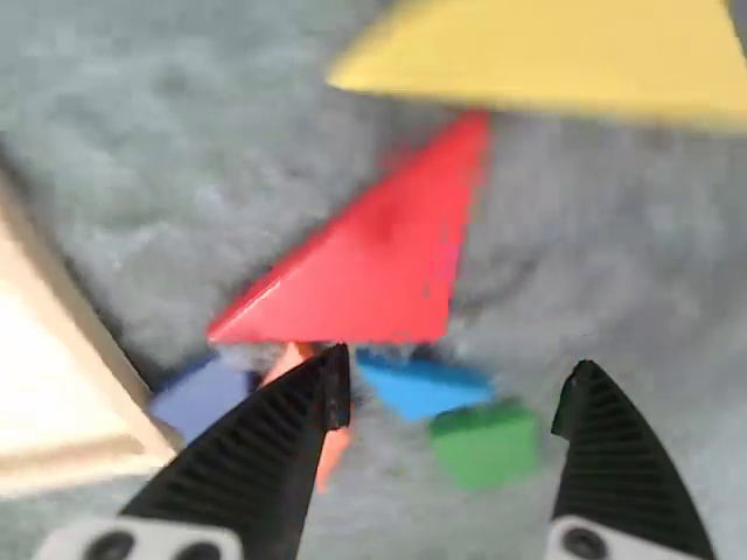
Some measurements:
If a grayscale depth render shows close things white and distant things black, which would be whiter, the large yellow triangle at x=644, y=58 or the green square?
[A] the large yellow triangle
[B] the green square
A

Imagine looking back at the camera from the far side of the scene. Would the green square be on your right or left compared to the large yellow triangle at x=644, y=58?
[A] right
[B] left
A

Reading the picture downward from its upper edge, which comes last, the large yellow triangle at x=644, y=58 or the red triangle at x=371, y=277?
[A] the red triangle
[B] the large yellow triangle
A

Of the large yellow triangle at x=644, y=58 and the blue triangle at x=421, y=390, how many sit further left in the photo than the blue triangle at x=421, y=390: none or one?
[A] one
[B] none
B

